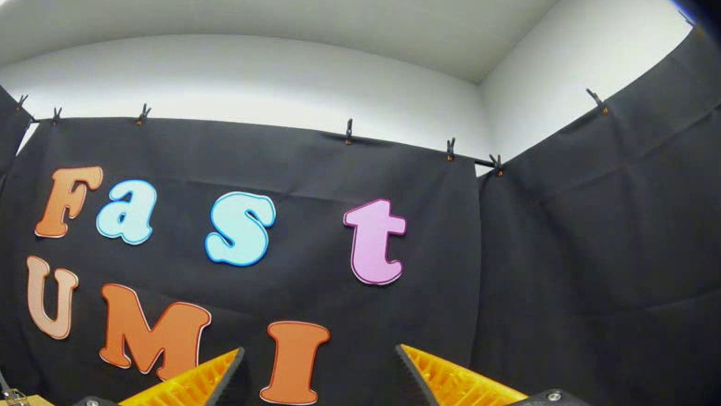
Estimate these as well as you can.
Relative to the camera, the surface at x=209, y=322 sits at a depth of 24 inches.
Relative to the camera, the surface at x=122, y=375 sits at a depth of 20 inches.
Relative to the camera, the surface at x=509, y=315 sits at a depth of 27 inches.
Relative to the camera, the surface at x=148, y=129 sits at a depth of 34 inches.
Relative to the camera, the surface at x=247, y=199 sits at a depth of 30 inches.
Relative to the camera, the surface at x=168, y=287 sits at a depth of 25 inches.
